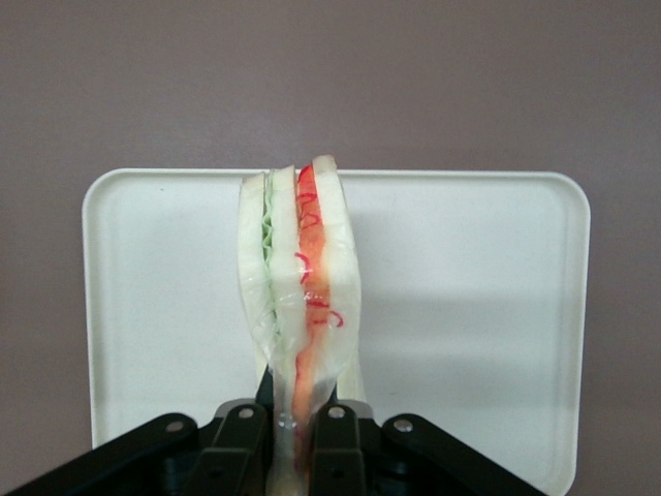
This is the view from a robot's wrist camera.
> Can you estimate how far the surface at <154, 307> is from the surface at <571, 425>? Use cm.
34.5 cm
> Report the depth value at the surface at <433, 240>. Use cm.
30.8 cm
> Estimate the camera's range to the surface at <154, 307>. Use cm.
30.9 cm
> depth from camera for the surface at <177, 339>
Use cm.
31.1 cm
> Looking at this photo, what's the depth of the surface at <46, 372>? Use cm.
31.4 cm
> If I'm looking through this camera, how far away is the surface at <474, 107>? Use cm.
30.2 cm
